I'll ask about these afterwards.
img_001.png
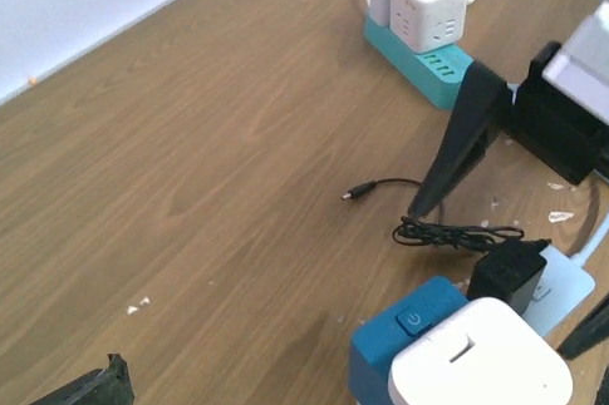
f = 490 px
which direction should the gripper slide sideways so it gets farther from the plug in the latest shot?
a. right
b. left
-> b
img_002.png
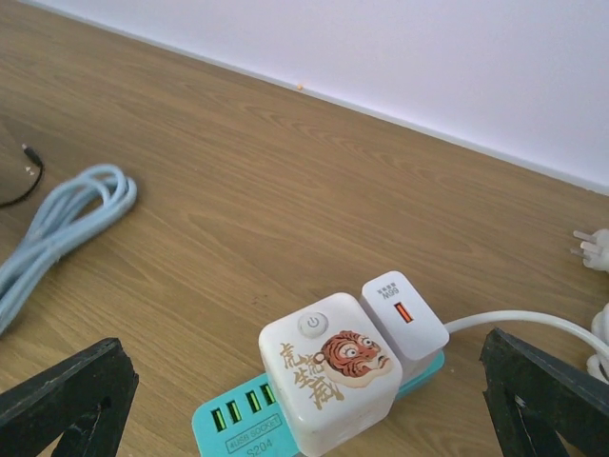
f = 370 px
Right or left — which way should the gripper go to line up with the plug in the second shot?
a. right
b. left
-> a
